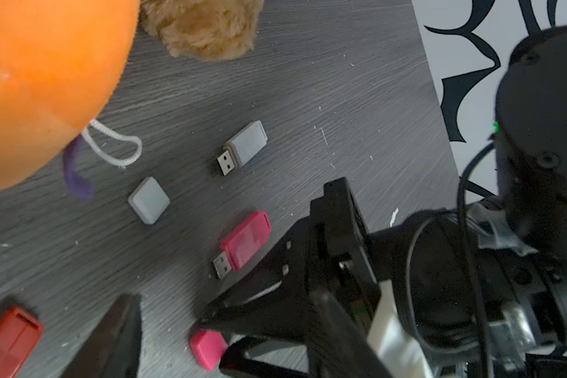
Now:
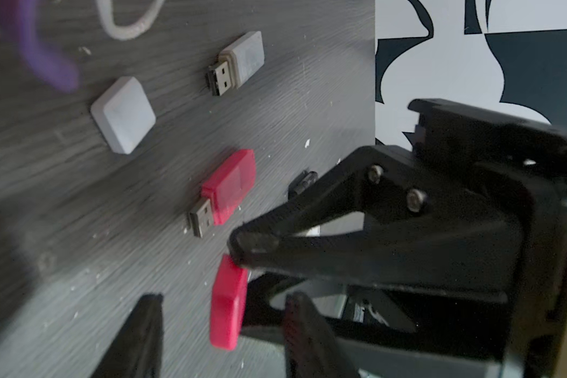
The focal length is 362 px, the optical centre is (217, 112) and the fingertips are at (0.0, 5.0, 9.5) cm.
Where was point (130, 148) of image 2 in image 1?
[153, 221]
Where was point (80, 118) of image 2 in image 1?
[122, 206]
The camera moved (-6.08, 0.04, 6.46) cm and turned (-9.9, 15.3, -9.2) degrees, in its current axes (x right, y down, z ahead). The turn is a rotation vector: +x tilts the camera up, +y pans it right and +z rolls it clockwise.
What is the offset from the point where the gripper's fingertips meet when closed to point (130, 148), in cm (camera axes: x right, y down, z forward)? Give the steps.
In image 1: (153, 221)
Lens distortion: small
Corrected for the turn = (153, 221) rotated by (9.9, -15.3, 9.2) degrees = (37, 142)
Disparity in x = 37 - 130 = -93 px
Pixels from centre = 37 - 217 = -180 px
Depth = (focal length * move right - pixels from centre * move ahead) / disparity = (362 * (-6.08) - (-180) * 6.46) / (-93) = (-2200.96 - (-1162.8)) / (-93) = -1038.16 / (-93) = 11.2 cm
Right of the camera = (x - centre x) * depth / focal length = (130 - 217) * 11.2 / 362 = -2.7 cm
Down from the camera = (y - centre y) * depth / focal length = (148 - 112) * 11.2 / 362 = 1.1 cm
Offset = (right, down, depth) - fingertips = (-2.7, 1.1, 11.2) - (0.0, 5.0, 9.5) = (-2.7, -3.9, 1.7) cm
Is that point where the fingertips would close? no
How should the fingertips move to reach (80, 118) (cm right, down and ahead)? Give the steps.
In image 1: (122, 206)
Lens distortion: small
Corrected for the turn = (122, 206) rotated by (9.9, -15.3, 9.2) degrees = (2, 123)
Disparity in x = 2 - 80 = -78 px
Pixels from centre = 2 - 217 = -215 px
Depth = (focal length * move right - pixels from centre * move ahead) / disparity = (362 * (-6.08) - (-215) * 6.46) / (-78) = (-2200.96 - (-1388.9)) / (-78) = -812.06 / (-78) = 10.4 cm
Right of the camera = (x - centre x) * depth / focal length = (80 - 217) * 10.4 / 362 = -3.9 cm
Down from the camera = (y - centre y) * depth / focal length = (118 - 112) * 10.4 / 362 = 0.2 cm
Offset = (right, down, depth) - fingertips = (-3.9, 0.2, 10.4) - (0.0, 5.0, 9.5) = (-3.9, -4.8, 0.9) cm
Is that point where the fingertips would close? no
